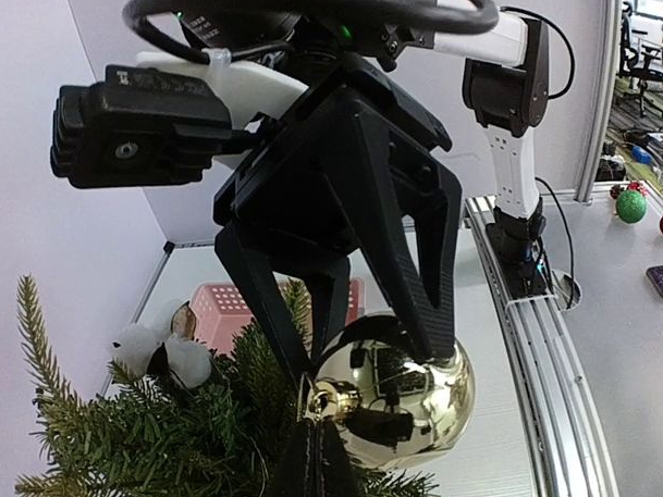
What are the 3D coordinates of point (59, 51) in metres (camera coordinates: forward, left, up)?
(0.494, 0.507, 0.370)

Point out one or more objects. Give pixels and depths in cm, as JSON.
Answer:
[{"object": "held bauble", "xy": [398, 393], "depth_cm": 10.2}]

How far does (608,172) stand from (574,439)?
7.423ft

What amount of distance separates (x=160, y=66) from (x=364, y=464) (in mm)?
144

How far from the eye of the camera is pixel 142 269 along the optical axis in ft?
2.56

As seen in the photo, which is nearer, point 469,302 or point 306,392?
point 306,392

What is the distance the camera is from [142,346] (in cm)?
19.2

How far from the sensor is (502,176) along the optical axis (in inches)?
19.37

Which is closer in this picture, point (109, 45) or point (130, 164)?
point (130, 164)

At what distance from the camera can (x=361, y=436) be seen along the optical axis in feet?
0.34

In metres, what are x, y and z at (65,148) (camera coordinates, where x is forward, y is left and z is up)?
(0.080, 0.072, 0.027)

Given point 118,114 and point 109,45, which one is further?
point 109,45

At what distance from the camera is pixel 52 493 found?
0.353ft

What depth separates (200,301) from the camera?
61.7cm

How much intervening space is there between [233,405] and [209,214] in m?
0.73

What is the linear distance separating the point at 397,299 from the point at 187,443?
0.431 ft

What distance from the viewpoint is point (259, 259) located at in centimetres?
14.6

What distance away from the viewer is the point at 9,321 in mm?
402
